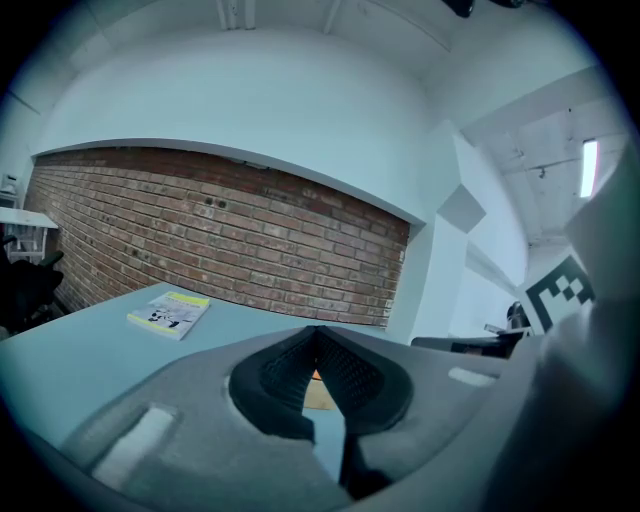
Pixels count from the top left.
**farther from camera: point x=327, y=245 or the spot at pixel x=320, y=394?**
Point x=327, y=245

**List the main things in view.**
Gripper, table, book, brick wall, office chair, ceiling light

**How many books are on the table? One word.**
One

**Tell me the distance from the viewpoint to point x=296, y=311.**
Around 73 centimeters

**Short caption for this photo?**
Gripper above a table in a brick-walled room

